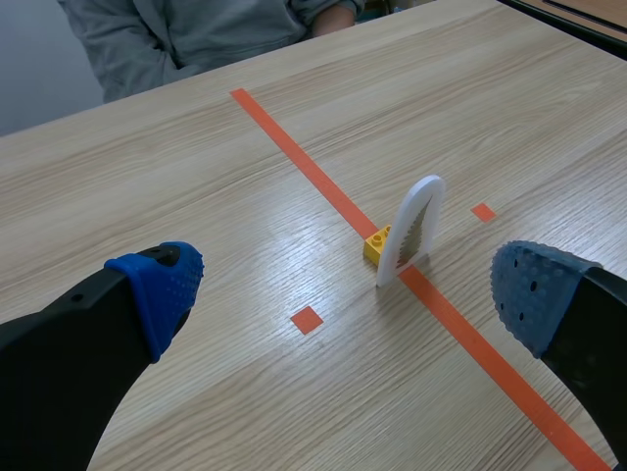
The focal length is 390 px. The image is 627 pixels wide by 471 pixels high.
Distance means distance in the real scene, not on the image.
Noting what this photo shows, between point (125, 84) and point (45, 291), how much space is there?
1.472ft

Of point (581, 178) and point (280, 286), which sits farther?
point (581, 178)

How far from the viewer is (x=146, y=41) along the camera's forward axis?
0.663 m

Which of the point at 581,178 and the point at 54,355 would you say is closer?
the point at 54,355

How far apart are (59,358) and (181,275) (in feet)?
0.121

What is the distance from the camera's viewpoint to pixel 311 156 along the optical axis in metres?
0.432

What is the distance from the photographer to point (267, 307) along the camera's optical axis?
1.065 feet

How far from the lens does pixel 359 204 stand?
393 mm

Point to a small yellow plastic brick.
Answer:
[379, 245]

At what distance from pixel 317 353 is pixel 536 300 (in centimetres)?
22.7

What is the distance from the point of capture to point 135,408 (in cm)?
27.6

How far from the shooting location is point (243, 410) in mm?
277

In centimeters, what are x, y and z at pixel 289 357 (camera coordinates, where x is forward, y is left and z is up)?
(30.0, 2.1, -8.8)

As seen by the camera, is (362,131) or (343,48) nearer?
(362,131)

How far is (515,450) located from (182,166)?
1.302 feet

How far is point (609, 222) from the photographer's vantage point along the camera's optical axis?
0.385 m

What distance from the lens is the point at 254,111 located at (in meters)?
0.477

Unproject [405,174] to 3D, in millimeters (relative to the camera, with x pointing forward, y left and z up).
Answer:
(419, -96, 76)
